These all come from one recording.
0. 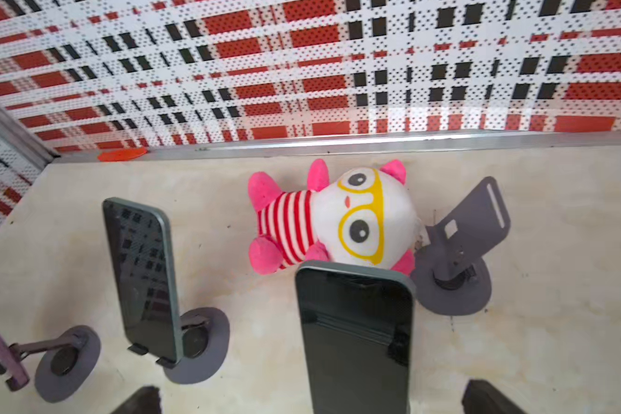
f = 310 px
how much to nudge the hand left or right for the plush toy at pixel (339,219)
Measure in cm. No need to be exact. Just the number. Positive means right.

3

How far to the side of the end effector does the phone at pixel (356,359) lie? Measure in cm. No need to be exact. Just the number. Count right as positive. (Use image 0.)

3

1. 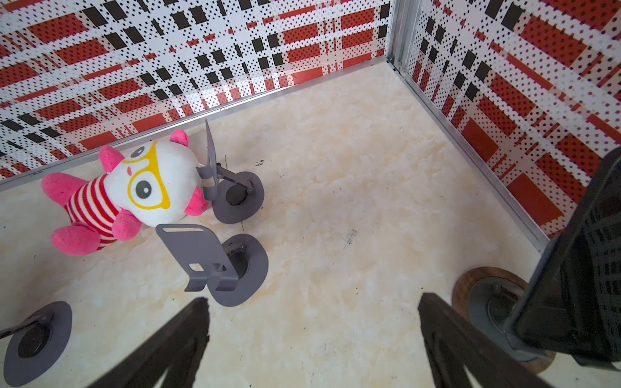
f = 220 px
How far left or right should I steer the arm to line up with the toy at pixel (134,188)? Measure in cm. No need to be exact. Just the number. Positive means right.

-23

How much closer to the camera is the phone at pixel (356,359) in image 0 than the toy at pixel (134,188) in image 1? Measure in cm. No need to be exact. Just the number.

8

